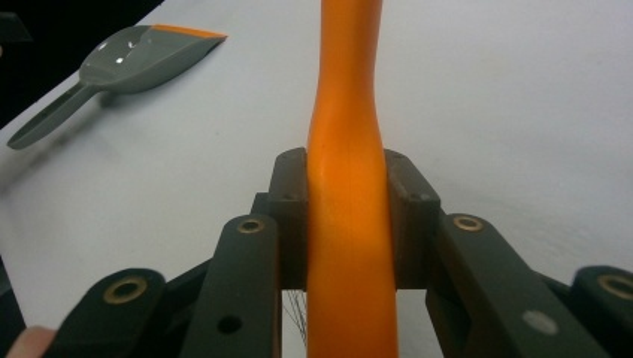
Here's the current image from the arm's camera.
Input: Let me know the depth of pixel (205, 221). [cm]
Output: Close to 25 centimeters.
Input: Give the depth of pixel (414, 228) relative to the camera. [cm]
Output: I'd estimate 8 centimeters.
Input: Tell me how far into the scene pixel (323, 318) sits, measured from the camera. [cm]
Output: Around 8 centimeters.
